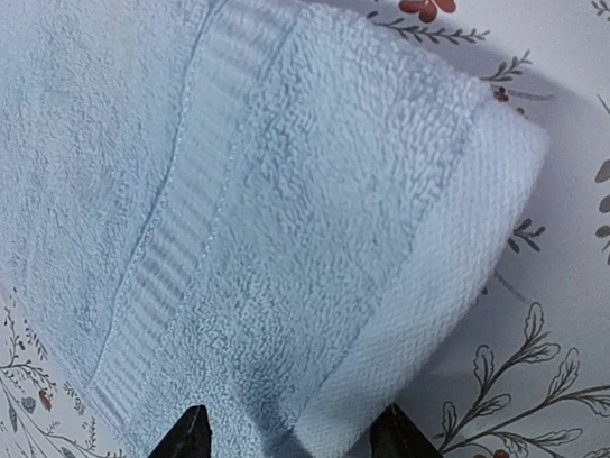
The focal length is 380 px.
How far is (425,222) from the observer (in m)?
0.07

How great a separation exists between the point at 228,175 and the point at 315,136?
27 millimetres

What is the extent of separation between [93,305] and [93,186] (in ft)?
0.14

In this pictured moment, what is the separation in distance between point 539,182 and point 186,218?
93 mm

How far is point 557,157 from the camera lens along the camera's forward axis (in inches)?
3.00

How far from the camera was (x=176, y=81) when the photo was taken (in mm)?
98

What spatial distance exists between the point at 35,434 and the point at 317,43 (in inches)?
10.00

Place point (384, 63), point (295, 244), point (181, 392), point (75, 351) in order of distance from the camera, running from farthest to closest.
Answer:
point (75, 351), point (181, 392), point (295, 244), point (384, 63)

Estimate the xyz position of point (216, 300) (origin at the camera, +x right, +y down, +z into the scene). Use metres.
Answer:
(-0.024, 0.020, 0.103)

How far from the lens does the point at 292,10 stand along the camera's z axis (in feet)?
0.25

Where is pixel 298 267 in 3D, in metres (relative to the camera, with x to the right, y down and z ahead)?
(-0.001, 0.009, 0.089)

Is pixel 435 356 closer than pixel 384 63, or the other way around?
pixel 384 63

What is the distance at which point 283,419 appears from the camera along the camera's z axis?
0.318ft

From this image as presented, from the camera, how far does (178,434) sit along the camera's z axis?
0.245ft

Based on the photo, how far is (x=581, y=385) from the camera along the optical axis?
2.98 inches

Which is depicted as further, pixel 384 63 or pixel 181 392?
pixel 181 392

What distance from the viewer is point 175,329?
111mm

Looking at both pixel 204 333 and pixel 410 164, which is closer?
pixel 410 164

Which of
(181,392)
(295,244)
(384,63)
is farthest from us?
(181,392)

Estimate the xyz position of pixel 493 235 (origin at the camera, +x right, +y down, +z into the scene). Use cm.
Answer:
(3.3, 0.1, 6.2)

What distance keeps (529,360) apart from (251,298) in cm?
7.4

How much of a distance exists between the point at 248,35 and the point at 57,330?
5.58 inches

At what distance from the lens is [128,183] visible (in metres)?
0.11
